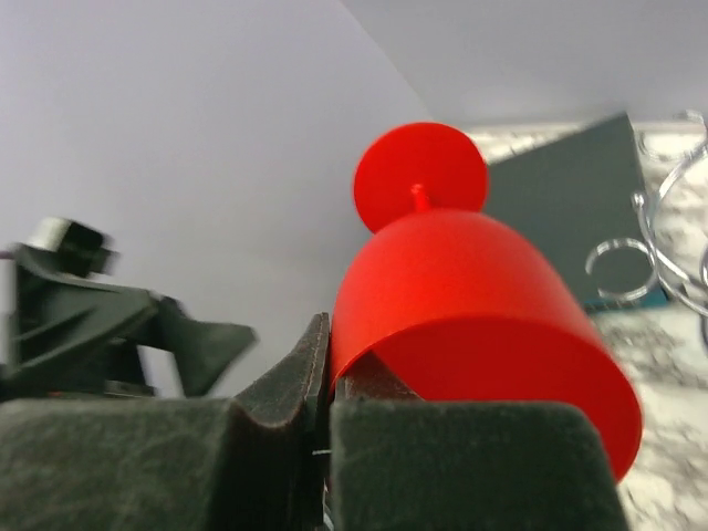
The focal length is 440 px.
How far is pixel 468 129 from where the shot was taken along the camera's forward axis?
0.897 metres

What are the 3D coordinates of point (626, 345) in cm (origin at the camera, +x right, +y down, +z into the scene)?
(32.2, 9.2, 51.3)

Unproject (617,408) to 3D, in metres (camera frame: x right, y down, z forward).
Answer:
(0.065, 0.035, 0.106)

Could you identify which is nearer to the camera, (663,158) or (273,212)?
(663,158)

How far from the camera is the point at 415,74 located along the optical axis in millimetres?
839

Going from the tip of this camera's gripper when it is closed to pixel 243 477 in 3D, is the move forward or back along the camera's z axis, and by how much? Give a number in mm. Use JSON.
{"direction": "back", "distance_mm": 107}

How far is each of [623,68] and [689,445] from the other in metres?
0.471

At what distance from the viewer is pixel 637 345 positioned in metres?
0.505

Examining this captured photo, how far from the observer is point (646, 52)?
0.539 metres

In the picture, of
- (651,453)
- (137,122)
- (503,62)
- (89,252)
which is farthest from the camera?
(503,62)

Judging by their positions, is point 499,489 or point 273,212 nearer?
point 499,489

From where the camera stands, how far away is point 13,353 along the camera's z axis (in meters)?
0.236

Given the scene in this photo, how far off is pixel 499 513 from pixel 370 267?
0.304 ft

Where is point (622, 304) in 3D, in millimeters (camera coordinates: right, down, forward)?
(321, 44, 521)

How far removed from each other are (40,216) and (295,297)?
422mm

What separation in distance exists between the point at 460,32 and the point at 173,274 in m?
0.596

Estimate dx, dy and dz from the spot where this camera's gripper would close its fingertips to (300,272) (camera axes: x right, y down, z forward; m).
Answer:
(-0.103, -0.012, 0.680)

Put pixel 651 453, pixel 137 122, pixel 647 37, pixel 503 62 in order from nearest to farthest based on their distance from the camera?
1. pixel 651 453
2. pixel 647 37
3. pixel 137 122
4. pixel 503 62

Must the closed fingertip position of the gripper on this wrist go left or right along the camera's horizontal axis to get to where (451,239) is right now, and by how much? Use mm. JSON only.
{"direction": "right", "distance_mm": 31}

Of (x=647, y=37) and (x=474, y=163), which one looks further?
(x=647, y=37)

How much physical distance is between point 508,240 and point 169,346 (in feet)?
1.010

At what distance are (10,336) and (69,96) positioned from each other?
447 mm

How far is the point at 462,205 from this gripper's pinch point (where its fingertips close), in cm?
11.5

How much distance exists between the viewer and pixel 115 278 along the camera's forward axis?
64.1 centimetres

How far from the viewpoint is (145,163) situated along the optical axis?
63.0 centimetres

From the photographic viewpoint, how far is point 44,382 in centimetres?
23.8

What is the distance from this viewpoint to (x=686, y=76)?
53.9 cm
